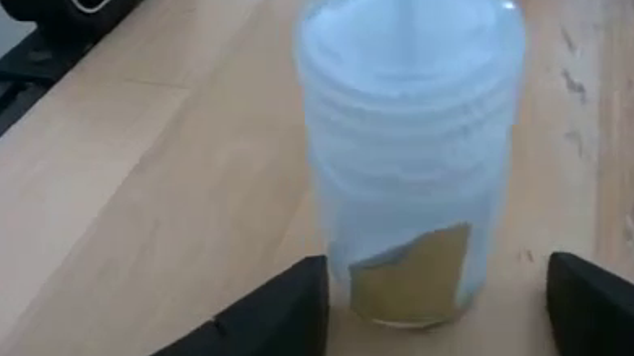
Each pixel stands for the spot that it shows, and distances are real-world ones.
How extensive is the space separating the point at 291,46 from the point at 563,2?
9.7cm

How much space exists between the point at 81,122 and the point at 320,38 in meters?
0.119

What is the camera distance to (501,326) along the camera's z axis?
10.1 centimetres

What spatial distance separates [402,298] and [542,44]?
0.110m

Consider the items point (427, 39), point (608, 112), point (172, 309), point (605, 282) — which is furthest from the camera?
point (608, 112)

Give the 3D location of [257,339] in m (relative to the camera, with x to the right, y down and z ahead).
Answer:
(-0.008, 0.021, 0.069)

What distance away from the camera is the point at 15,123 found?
0.535 ft

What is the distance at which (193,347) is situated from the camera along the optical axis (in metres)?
0.068

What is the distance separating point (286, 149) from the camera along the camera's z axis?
5.59 inches

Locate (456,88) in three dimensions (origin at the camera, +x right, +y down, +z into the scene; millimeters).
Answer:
(16, -10, 58)

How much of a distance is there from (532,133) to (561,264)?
5.2 cm

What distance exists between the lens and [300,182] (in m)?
0.134

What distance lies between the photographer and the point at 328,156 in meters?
0.069

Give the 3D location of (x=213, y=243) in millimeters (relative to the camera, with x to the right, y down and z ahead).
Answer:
(-23, 15, 125)

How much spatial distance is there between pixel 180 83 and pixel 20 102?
0.049m

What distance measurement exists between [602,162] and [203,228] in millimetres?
101

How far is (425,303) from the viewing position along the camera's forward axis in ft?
0.307

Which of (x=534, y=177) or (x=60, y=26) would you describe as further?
(x=60, y=26)

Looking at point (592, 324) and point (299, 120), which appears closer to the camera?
point (592, 324)

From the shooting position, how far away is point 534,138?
0.133 meters

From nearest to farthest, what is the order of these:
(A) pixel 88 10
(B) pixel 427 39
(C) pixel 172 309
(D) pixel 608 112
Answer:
(B) pixel 427 39 < (C) pixel 172 309 < (D) pixel 608 112 < (A) pixel 88 10

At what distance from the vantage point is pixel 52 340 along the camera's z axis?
0.114m

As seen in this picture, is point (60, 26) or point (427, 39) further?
point (60, 26)
